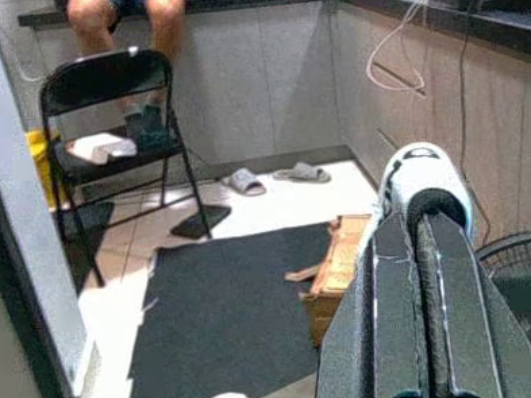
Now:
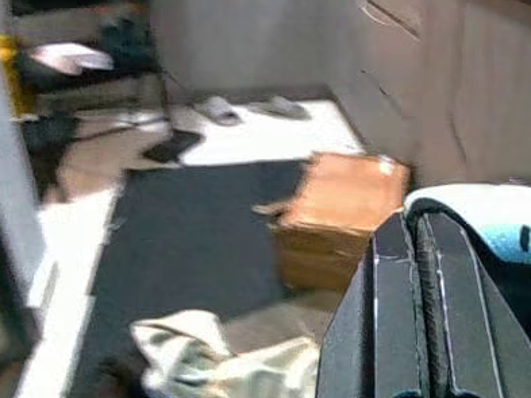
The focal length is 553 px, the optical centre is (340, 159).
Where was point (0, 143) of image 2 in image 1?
[40, 239]
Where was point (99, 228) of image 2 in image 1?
[136, 309]
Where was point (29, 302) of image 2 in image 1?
[74, 391]
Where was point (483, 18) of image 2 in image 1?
[483, 75]
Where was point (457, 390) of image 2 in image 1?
on the gripper
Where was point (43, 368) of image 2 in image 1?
out of view
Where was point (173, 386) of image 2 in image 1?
out of view
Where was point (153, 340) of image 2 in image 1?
out of view
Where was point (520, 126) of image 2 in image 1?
out of view
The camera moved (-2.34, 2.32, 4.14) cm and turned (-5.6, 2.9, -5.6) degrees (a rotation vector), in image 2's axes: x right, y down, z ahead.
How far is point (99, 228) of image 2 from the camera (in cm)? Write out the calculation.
Same point in image 1: (136, 309)
Lens distortion: small
Without the rotation = (136, 309) rotated by (5.6, -2.9, 5.6) degrees = (97, 233)
Shift in y = 233 - 228 = 5 px, too small to triangulate
Depth by eye: about 143.4 cm
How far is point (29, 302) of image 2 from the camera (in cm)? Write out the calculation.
Same point in image 1: (74, 391)
Lens distortion: small
Without the rotation = (74, 391) rotated by (5.6, -2.9, 5.6) degrees = (29, 307)
Shift in y = 307 - 302 = 5 px, too small to triangulate
Depth by eye: about 108.3 cm
